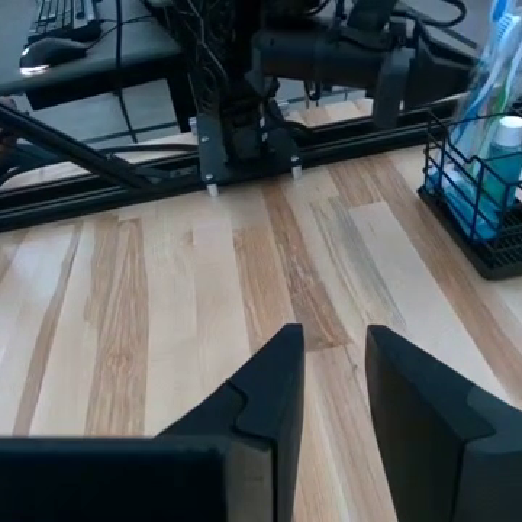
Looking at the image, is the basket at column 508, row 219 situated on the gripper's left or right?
right
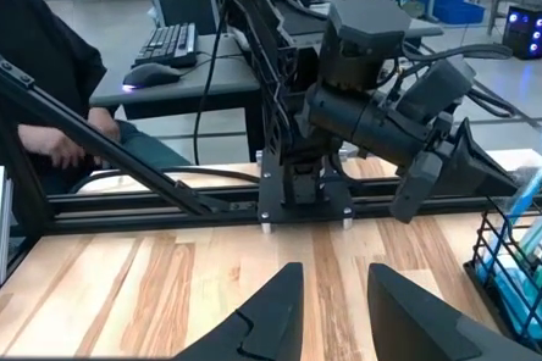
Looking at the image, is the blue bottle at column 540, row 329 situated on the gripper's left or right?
right
